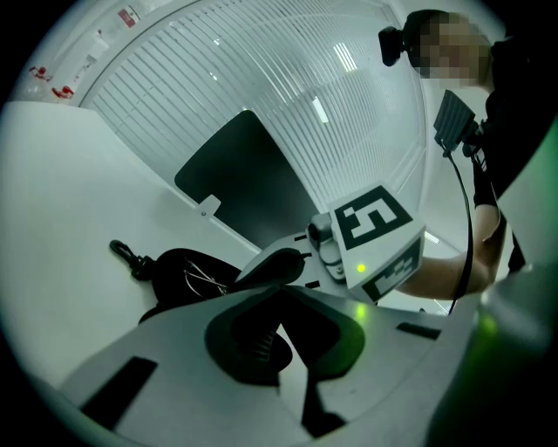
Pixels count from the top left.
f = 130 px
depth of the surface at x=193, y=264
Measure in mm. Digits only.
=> 129
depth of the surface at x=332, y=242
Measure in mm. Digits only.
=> 112
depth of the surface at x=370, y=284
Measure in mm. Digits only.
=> 65
